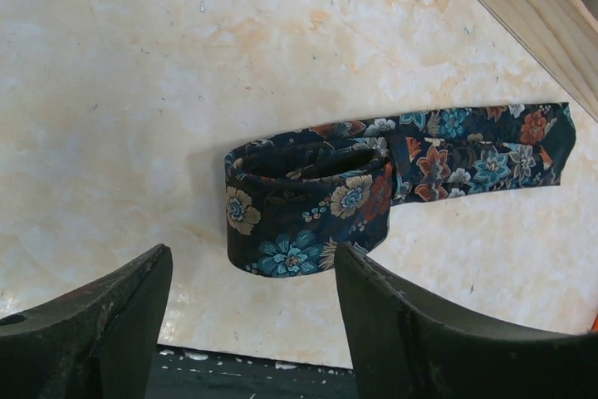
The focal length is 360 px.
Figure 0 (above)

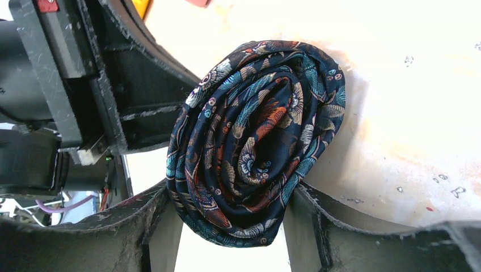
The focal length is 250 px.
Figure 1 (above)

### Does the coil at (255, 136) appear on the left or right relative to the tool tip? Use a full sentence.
Aligning the TCP with the coil at (255, 136) requires a shift to the right.

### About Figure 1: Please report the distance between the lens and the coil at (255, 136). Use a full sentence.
The camera depth at the coil at (255, 136) is 10.8cm.

